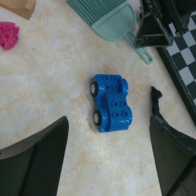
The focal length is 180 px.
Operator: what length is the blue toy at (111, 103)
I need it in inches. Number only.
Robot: 3.7
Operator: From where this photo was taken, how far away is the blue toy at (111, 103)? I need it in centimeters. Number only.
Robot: 26.8
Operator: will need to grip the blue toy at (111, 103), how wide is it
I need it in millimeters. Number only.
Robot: 52
